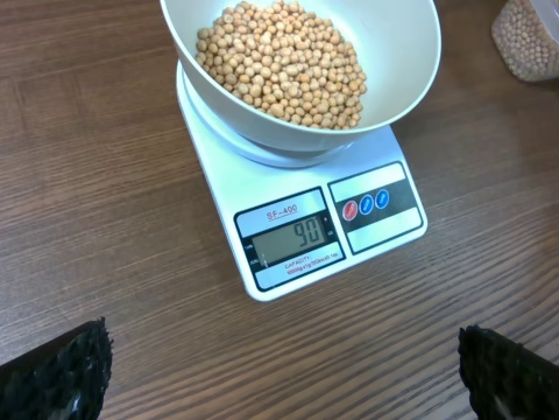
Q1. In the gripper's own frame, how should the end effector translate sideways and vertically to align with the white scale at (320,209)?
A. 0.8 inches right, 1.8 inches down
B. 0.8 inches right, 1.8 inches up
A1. A.

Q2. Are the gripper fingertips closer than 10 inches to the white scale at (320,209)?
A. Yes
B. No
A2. A.

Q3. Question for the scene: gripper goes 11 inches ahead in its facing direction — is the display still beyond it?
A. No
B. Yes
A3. A.

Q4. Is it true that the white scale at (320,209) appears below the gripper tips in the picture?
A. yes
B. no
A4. B.

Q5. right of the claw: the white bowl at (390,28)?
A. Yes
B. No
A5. A.

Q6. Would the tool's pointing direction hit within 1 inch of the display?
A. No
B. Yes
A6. A.

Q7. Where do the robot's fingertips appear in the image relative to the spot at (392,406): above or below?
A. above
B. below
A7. A.

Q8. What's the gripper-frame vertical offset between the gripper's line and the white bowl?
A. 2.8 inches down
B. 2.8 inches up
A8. B.

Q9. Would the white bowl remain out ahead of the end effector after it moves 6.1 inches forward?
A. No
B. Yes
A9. B.

